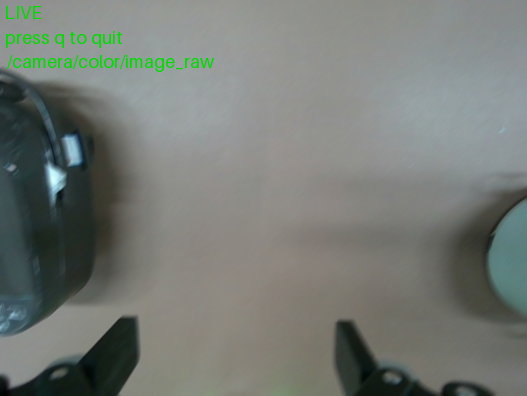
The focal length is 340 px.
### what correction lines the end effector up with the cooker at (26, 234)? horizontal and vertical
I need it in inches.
left 11.5, then up 0.4

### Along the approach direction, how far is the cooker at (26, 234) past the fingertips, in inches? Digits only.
10.6

